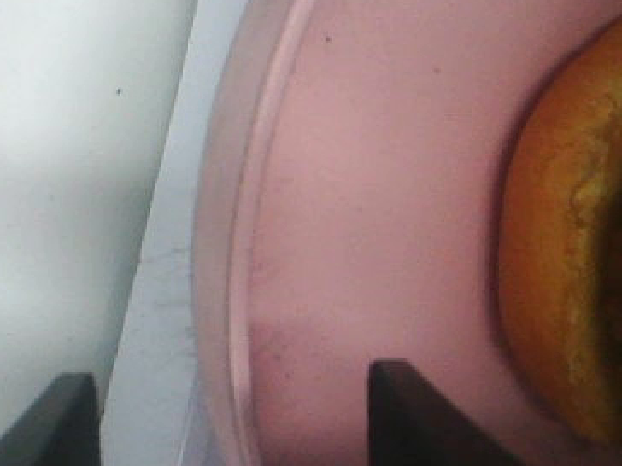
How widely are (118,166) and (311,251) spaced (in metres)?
0.060

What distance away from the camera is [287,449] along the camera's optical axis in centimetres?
17.6

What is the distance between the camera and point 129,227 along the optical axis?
20.8 centimetres

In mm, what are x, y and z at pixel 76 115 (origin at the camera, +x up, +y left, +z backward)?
(27, 54, -191)

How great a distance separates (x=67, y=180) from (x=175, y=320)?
0.154ft

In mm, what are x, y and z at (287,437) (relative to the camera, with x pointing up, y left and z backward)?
(-42, 5, -175)

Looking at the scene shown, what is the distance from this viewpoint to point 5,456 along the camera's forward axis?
0.297 ft

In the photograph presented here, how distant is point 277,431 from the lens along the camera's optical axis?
0.174m

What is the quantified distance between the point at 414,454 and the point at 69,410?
0.042 m

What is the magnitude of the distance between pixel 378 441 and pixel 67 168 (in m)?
0.105

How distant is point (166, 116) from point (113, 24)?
2.7 centimetres

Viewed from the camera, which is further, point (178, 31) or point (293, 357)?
point (178, 31)

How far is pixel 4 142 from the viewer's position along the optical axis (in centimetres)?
18.2

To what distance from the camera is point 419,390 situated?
0.110 metres

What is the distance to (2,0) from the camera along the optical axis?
0.174 meters

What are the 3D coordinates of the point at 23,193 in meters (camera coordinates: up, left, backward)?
(0.009, 0.065, -0.187)

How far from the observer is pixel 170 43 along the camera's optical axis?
7.96 inches

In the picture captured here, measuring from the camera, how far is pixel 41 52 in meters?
0.182

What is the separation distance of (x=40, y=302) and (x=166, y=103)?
0.057 m
